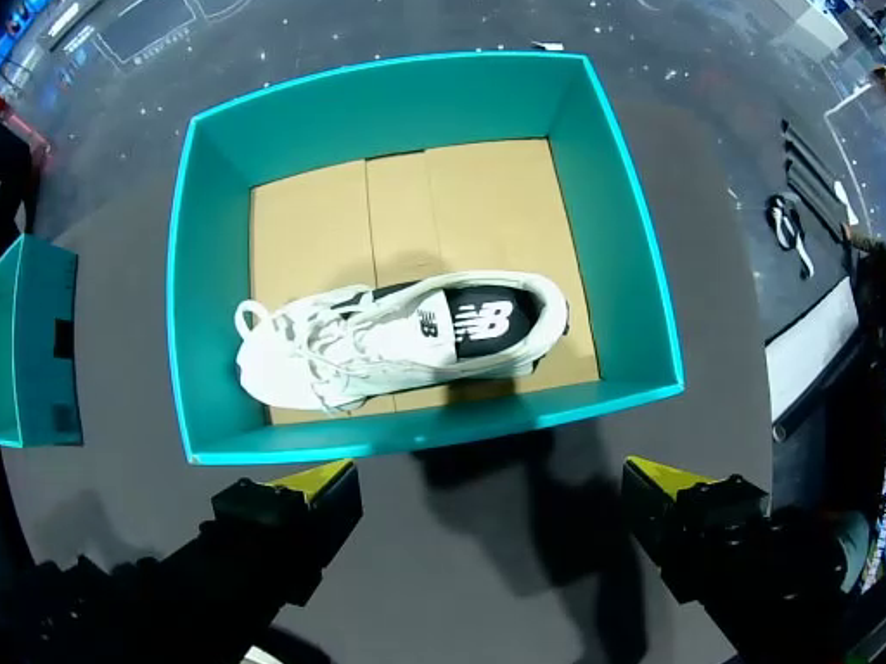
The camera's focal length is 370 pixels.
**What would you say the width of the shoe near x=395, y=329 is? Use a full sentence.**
A grasp on the shoe near x=395, y=329 requires a jaw opening of about 3.0 inches.

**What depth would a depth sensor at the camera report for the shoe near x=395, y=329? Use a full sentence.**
The shoe near x=395, y=329 lies at roughly 10.3 inches from the camera.

